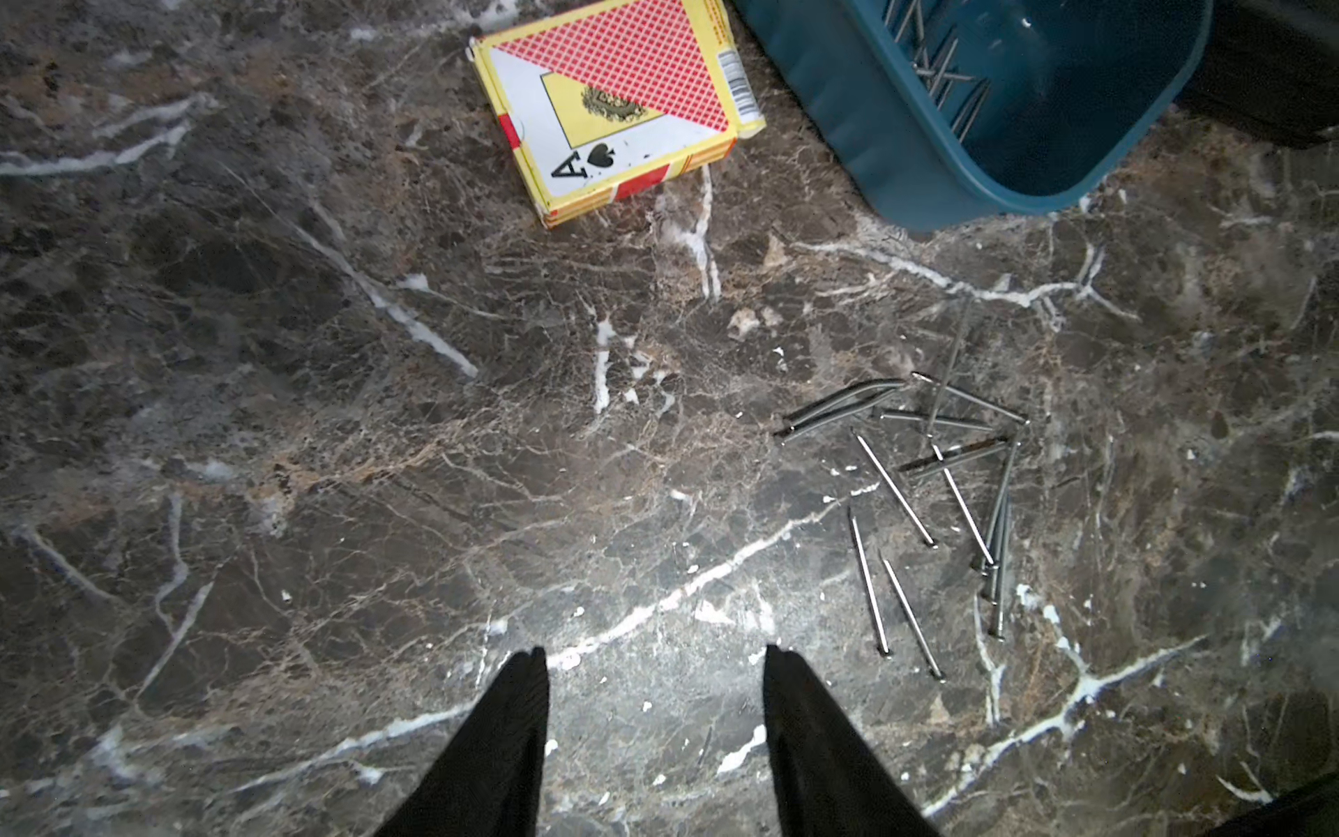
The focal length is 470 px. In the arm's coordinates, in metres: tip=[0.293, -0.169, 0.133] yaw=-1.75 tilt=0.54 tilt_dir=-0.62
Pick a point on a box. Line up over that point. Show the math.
Box: pixel (616, 85)
Spot straight below the gripper: (593, 533)
Offset right in the image ≈ 0.008 m
Offset up in the image ≈ 0.175 m
Image right, in the arm's axes = (cos(yaw), sin(yaw)) = (cos(-1.75), sin(-1.75)) = (-0.178, -0.984)
Image up, in the arm's axes = (-sin(yaw), cos(yaw)) = (0.984, -0.178)
Move = offset right × image right + offset up × image up = 0.008 × (-0.178, -0.984) + 0.175 × (0.984, -0.178) = (0.171, -0.039) m
Target = tip + move = (0.293, -0.169) + (0.171, -0.039) = (0.464, -0.208) m
Distance to move = √(0.171² + (-0.039)²) = 0.175 m
Already lined up (within 0.02 m)? 0.175 ≥ 0.02, so no
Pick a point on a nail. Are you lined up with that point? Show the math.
Nail: pixel (890, 483)
Spot straight below the gripper: (593, 533)
Offset right in the image ≈ 0.154 m
Offset up in the image ≈ 0.016 m
Image right, in the arm's axes = (cos(yaw), sin(yaw)) = (cos(-1.75), sin(-1.75)) = (-0.178, -0.984)
Image up, in the arm's axes = (-sin(yaw), cos(yaw)) = (0.984, -0.178)
Move = offset right × image right + offset up × image up = 0.154 × (-0.178, -0.984) + 0.016 × (0.984, -0.178) = (-0.012, -0.154) m
Target = tip + move = (0.293, -0.169) + (-0.012, -0.154) = (0.281, -0.323) m
Distance to move = √((-0.012)² + (-0.154)²) = 0.154 m
Lined up (within 0.02 m)? 0.154 ≥ 0.02, so no
